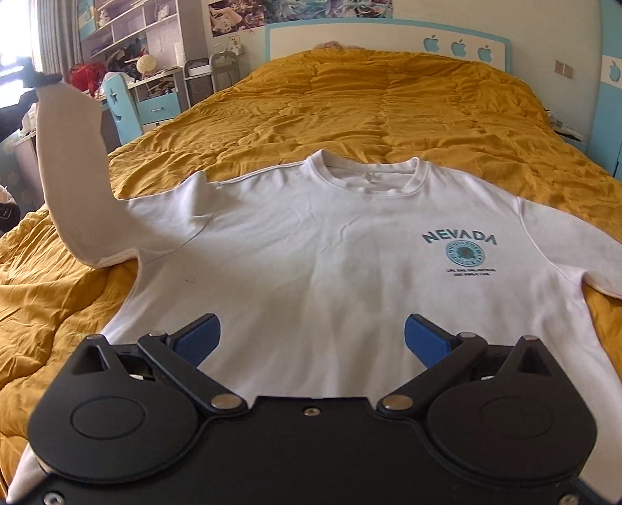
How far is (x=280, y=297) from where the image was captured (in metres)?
0.254

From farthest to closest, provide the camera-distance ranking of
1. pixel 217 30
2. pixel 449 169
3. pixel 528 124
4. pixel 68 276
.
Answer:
pixel 217 30 → pixel 528 124 → pixel 449 169 → pixel 68 276

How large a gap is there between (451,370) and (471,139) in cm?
65.0

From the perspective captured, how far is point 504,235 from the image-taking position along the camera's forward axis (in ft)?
1.009

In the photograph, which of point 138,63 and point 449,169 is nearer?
point 449,169

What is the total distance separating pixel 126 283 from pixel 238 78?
6.020 feet

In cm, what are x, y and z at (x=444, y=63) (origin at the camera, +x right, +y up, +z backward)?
(69.8, 100.5, -117.6)

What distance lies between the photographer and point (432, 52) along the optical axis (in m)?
1.329

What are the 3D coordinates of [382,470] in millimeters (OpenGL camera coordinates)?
(12, -37, -38)

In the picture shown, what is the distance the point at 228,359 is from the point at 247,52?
207.3cm

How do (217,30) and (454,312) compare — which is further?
(217,30)

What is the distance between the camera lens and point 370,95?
1.100 meters

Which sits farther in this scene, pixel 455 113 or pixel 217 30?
pixel 217 30

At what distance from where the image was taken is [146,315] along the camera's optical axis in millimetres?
239

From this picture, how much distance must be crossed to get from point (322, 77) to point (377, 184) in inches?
43.25

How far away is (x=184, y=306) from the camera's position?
0.249 m

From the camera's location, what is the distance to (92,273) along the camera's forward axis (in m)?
0.282

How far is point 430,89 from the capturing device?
3.708 ft

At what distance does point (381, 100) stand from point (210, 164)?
80.9 centimetres

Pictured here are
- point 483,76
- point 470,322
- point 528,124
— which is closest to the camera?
point 470,322

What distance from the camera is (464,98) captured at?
3.529ft

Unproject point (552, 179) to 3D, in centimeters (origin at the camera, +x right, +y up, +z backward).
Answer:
(49.4, 15.2, -43.2)

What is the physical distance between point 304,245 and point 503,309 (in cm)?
21.3
